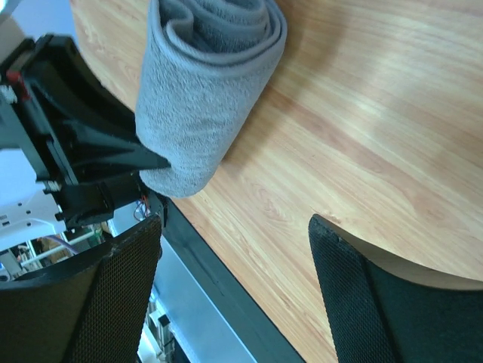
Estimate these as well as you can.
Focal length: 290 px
Q1. Determine how far the end effector tips are from the grey terry-cloth towel at column 213, row 53.
(A) 99 millimeters (B) 55 millimeters (C) 31 millimeters
A1. (A)

